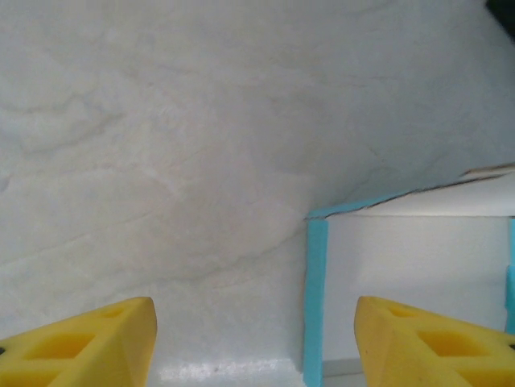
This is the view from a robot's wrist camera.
[INFO] the box seen at 315,306 lateral offset: Right: 48 mm.
[INFO] the box seen at 315,306 depth from viewpoint: 243 mm.
